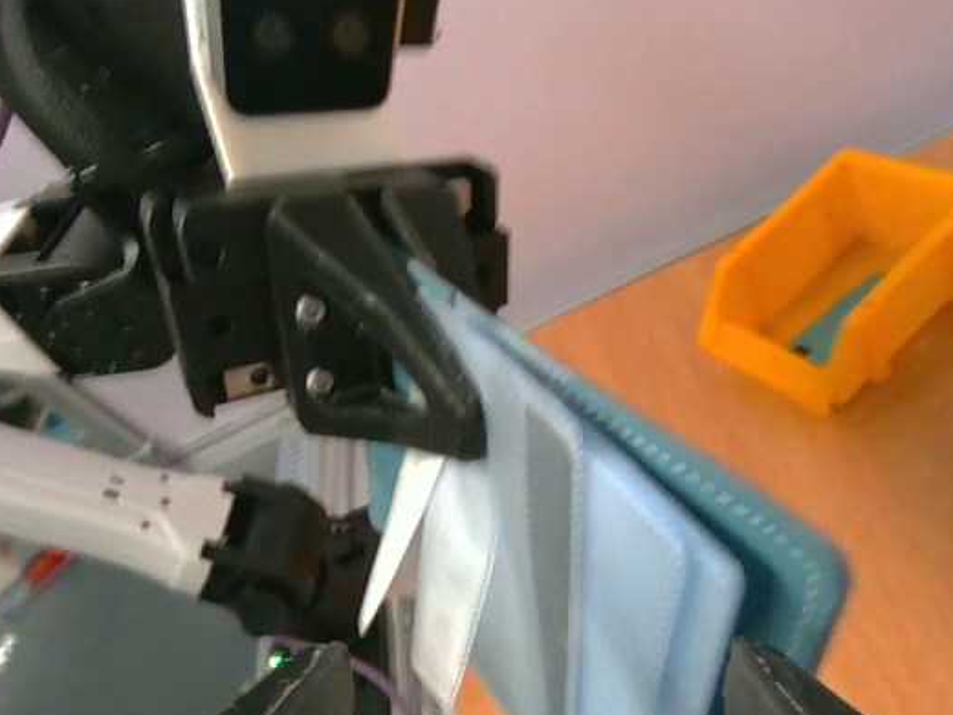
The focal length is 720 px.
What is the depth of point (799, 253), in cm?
55.5
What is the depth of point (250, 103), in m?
0.173
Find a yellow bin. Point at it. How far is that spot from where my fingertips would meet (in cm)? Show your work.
Where the fingertips would meet: at (538, 682), depth: about 9.5 cm
Yellow bin: at (821, 294), depth: about 56.5 cm
Ahead = object depth - fingertip depth = 56.5 - 9.5 = 47.0 cm
Right of the fingertips: about 22.6 cm
Down from the fingertips: about -13.9 cm
Total distance = sqrt(ahead^2 + right^2 + down^2) = sqrt(47.0^2 + 22.6^2 + (-13.9)^2) = 54.0 cm
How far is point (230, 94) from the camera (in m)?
0.170
